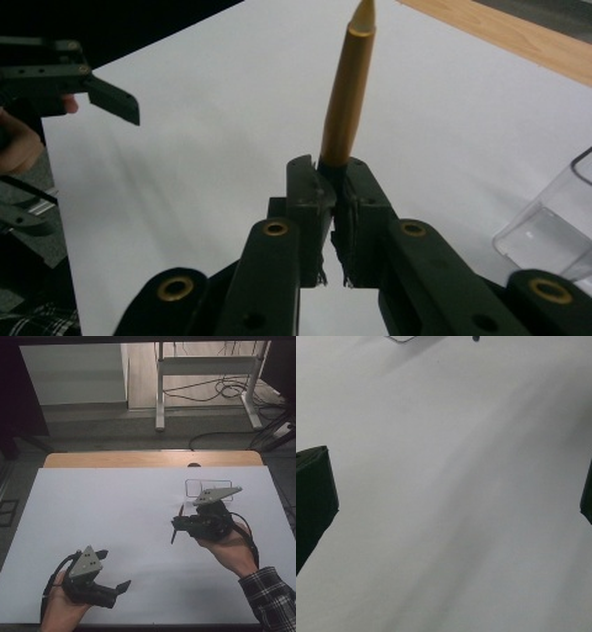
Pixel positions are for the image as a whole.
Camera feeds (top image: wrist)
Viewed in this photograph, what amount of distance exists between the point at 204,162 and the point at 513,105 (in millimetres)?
318

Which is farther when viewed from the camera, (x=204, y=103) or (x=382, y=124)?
(x=204, y=103)

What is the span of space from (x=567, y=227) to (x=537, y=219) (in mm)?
20

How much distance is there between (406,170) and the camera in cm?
27.7

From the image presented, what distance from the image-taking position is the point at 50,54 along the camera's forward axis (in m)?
0.218

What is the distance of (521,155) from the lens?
0.268 m

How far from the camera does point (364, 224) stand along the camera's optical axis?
0.077 meters

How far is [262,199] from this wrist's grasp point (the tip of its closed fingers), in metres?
0.176

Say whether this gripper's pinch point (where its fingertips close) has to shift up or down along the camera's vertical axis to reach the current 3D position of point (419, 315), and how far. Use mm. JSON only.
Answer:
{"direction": "down", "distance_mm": 20}

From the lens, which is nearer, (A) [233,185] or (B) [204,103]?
(A) [233,185]

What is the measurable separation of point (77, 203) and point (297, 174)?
0.314m

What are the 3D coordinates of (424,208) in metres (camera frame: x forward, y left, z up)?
(0.254, -0.108, -0.034)

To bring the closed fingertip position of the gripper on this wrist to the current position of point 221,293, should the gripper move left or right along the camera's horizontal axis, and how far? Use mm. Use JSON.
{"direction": "left", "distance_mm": 25}

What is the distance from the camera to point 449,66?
34.5cm

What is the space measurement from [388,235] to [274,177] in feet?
0.746

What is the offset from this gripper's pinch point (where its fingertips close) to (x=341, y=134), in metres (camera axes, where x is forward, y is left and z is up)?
(-0.028, -0.004, 0.016)

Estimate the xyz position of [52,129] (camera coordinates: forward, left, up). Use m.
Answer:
(0.383, 0.309, 0.048)

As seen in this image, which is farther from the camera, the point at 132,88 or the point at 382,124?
the point at 132,88

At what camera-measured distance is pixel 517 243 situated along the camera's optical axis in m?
0.225

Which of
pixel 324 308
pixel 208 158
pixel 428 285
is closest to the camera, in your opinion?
pixel 428 285

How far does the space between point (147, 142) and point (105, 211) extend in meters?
0.088

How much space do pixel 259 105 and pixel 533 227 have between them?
11.10 inches

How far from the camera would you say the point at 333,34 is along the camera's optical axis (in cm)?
41.4

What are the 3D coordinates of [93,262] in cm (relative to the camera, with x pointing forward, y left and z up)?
(27.1, 18.1, -8.5)

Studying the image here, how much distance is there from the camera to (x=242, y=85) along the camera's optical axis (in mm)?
379

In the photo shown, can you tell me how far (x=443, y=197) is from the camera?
25.7cm

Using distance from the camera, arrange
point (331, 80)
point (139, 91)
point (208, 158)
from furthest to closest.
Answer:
point (139, 91) > point (331, 80) > point (208, 158)
